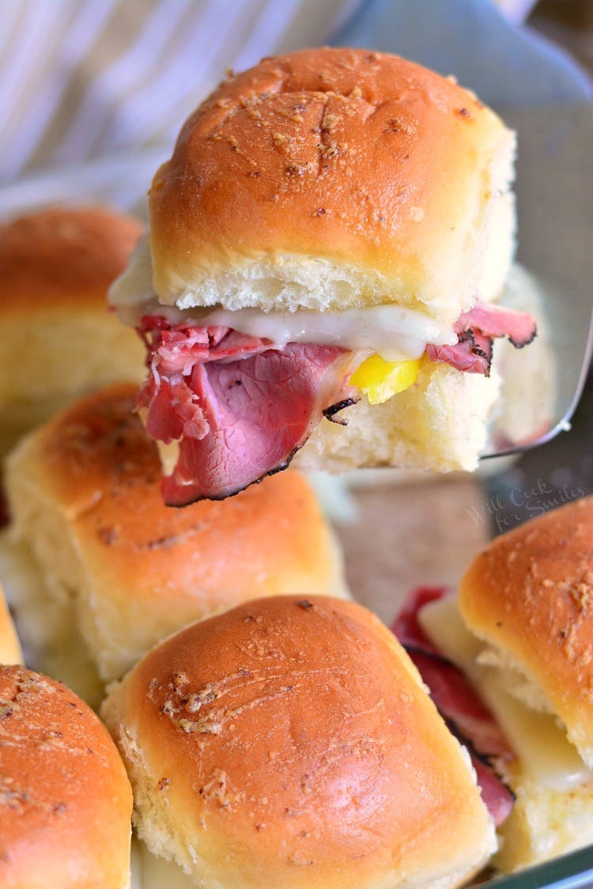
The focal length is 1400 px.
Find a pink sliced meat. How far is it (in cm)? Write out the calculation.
Pixel: (457, 702)
Endpoints: (407, 599), (508, 812)
Apparent span = √((508 − 407)² + (812 − 599)²) = 236 px
Actual span ≈ 4.4 cm
Distance = focal length × actual span ÷ apparent span = 1400 × 4.4 ÷ 236 = 26.1 cm
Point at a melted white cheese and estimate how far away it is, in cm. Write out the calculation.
Pixel: (315, 325)
Endpoints: (118, 312), (455, 336)
Apparent span = √((455 − 118)² + (336 − 312)²) = 338 px
Actual span ≈ 5.8 cm
Distance = focal length × actual span ÷ apparent span = 1400 × 5.8 ÷ 338 = 24.0 cm
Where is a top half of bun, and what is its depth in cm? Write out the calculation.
Pixel: (334, 191)
Endpoints: (152, 212), (511, 169)
Apparent span = √((511 − 152)² + (212 − 169)²) = 362 px
Actual span ≈ 6.1 cm
Distance = focal length × actual span ÷ apparent span = 1400 × 6.1 ÷ 362 = 23.6 cm
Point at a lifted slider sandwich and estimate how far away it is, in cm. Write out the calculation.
Pixel: (323, 273)
Endpoints: (231, 493), (413, 63)
Apparent span = √((413 − 231)² + (493 − 63)²) = 467 px
Actual span ≈ 8.1 cm
Distance = focal length × actual span ÷ apparent span = 1400 × 8.1 ÷ 467 = 24.3 cm
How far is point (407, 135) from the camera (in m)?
0.236
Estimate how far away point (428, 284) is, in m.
0.232
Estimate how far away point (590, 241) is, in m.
0.308
